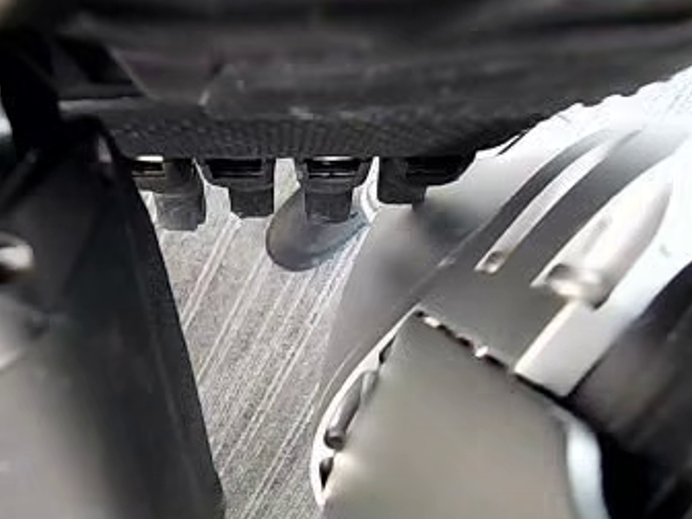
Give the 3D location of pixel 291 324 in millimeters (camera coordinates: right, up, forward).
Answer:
(-57, -67, 633)

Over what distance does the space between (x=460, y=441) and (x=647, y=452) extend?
25 mm

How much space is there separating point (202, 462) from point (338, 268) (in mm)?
554

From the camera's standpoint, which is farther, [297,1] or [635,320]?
[635,320]

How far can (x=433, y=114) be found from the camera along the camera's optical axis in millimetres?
67

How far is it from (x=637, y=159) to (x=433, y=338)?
0.048m

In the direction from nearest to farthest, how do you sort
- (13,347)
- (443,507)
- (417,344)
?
(13,347)
(443,507)
(417,344)

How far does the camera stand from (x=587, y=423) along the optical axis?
0.295 feet

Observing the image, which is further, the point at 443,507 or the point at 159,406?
the point at 443,507

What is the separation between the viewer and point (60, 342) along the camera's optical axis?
4.7 cm

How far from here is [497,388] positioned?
98 mm

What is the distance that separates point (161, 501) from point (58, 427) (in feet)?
0.048

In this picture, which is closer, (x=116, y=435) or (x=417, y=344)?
(x=116, y=435)

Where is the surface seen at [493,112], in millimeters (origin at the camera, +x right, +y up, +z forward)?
(14, 14, 66)

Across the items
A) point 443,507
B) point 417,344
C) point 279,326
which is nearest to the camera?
point 443,507

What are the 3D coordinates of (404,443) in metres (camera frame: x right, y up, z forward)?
(0.010, -0.032, 0.105)

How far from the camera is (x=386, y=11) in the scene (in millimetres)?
49

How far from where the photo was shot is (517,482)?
8.1 cm

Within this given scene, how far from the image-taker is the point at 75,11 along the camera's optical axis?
4.6 centimetres

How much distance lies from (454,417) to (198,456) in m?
0.047

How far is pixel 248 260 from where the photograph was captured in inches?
24.72

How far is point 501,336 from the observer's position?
10.9 cm
